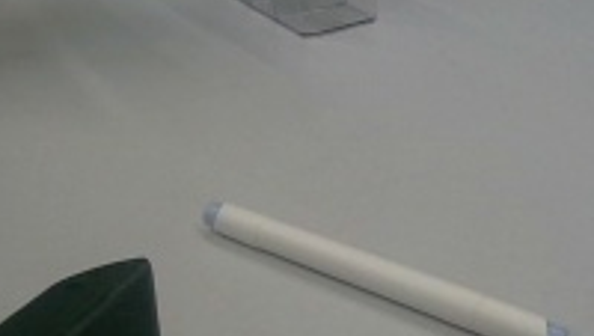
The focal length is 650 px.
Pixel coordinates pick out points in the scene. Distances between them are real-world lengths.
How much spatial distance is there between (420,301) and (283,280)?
53mm

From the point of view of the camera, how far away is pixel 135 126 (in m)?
0.35

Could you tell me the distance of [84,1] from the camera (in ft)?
1.81

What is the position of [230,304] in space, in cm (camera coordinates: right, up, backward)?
(-2.3, -4.8, -22.9)

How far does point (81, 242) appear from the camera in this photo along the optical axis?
27.0 cm

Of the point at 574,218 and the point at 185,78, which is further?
the point at 185,78

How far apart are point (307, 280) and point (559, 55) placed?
25.3 cm

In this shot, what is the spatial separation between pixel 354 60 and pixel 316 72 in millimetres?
30

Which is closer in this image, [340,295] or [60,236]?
[340,295]

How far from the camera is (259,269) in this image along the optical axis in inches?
9.63

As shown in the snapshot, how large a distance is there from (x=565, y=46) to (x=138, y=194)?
0.922 feet

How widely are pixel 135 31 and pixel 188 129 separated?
6.37 inches

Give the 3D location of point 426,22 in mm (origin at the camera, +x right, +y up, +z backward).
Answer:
(93, 103, -462)

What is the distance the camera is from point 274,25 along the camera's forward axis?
1.576ft

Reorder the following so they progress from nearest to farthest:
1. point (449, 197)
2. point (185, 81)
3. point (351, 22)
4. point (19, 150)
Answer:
1. point (449, 197)
2. point (19, 150)
3. point (185, 81)
4. point (351, 22)

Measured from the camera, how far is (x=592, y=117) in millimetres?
325

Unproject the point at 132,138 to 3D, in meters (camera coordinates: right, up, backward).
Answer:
(-0.081, 0.014, -0.344)

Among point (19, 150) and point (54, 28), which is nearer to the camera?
point (19, 150)

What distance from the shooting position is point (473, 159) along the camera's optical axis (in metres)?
0.30

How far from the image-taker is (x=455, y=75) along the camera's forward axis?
381 millimetres

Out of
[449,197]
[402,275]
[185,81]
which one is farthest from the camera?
[185,81]

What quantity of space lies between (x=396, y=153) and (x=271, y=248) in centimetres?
9.4

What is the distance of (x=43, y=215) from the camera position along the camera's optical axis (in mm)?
287
